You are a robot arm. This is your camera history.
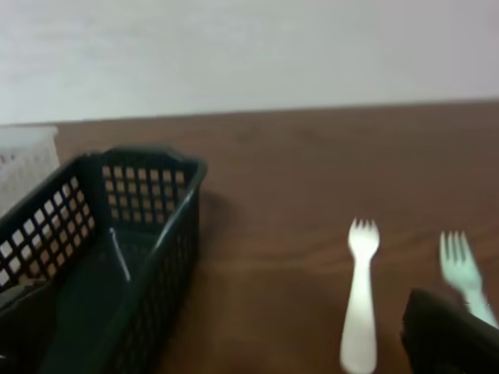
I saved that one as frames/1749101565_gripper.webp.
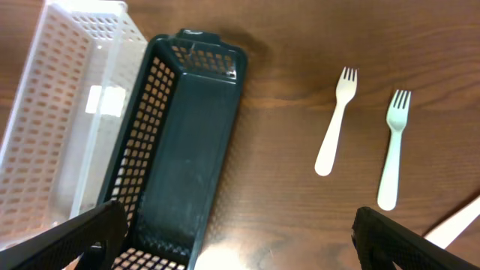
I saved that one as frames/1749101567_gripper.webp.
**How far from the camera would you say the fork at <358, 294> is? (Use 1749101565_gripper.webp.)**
approximately 0.288 metres

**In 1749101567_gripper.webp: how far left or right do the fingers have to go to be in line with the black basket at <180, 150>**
left 0.085 metres

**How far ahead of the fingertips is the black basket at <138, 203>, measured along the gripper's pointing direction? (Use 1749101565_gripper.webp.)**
approximately 0.240 metres

